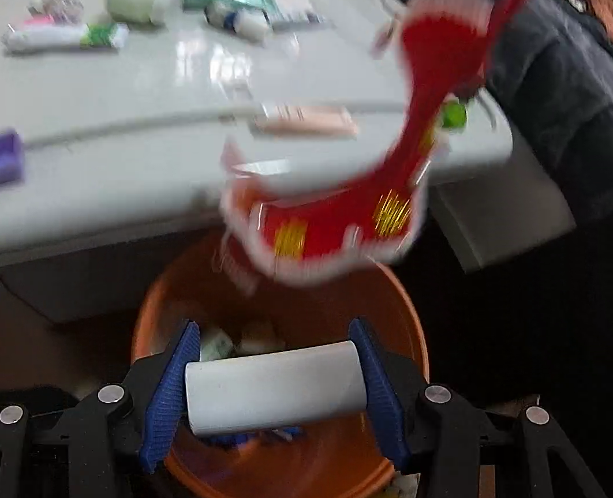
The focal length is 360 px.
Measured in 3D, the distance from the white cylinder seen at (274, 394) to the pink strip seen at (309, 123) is 19.0 cm.
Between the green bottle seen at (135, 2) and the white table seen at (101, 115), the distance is 14.1 cm.
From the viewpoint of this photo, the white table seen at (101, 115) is 19.4 cm away.
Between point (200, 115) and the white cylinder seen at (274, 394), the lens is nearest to the white cylinder seen at (274, 394).
